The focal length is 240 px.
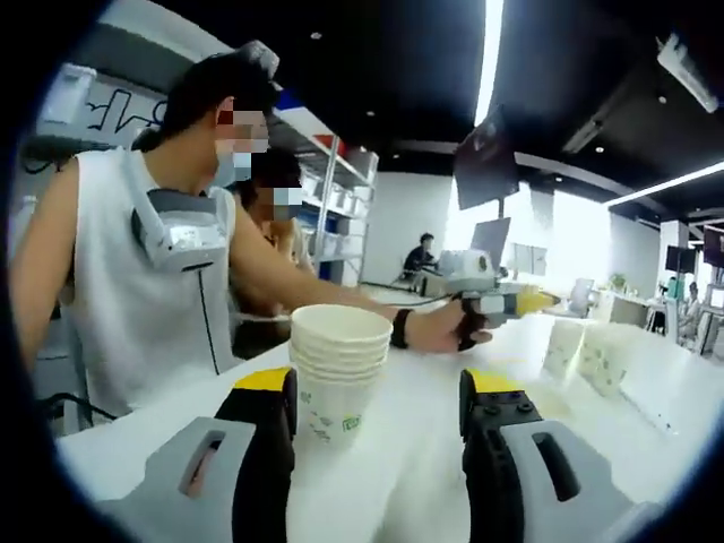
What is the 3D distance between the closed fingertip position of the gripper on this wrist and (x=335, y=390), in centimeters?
4.9

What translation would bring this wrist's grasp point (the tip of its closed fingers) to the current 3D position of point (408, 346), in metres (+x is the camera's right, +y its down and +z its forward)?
(0.047, 0.090, 0.268)

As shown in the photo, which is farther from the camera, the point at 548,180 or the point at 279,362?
the point at 548,180

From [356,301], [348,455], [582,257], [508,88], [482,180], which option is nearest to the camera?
[348,455]

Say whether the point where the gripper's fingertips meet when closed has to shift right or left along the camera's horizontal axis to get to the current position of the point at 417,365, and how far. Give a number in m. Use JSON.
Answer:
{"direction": "right", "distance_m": 0.054}

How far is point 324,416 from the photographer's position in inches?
5.74

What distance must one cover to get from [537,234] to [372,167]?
3.46m

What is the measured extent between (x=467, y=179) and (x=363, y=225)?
3055 millimetres

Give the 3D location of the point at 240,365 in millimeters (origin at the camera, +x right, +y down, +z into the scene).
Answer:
(-174, 133, 254)

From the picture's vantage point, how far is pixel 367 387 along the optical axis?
0.15 meters

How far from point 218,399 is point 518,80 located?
314.5 centimetres

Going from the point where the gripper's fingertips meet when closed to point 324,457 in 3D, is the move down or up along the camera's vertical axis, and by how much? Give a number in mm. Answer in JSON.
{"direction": "down", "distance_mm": 105}

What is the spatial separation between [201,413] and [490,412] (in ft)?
0.80

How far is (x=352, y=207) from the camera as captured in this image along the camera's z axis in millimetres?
3116

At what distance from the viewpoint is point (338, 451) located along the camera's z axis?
15.4 cm

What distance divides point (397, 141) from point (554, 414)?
14.415 feet

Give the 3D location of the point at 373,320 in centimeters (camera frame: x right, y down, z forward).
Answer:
(-0.1, 4.8, 19.4)

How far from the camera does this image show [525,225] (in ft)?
13.46

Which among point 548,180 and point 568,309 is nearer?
point 568,309

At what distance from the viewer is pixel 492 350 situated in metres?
0.42

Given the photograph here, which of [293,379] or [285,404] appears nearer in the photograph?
[285,404]

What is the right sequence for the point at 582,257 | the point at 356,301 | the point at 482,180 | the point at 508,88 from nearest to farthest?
the point at 356,301 → the point at 482,180 → the point at 508,88 → the point at 582,257

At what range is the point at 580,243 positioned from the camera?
3.67 meters

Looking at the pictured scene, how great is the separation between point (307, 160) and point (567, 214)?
4.98m

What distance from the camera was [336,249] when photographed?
9.669ft

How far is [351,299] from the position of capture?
1.475ft

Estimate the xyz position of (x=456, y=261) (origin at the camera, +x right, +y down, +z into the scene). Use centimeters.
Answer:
(12.5, -0.2, 35.8)
